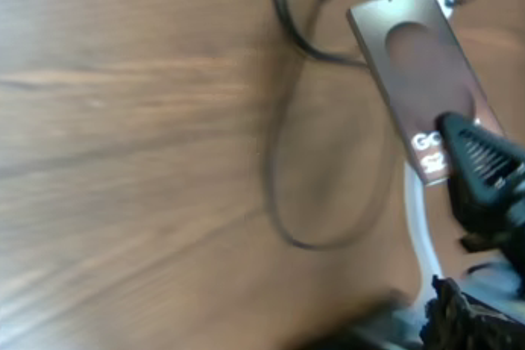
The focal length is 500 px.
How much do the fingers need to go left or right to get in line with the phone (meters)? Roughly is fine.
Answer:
right 0.18 metres
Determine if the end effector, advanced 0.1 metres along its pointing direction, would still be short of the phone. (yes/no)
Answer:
yes
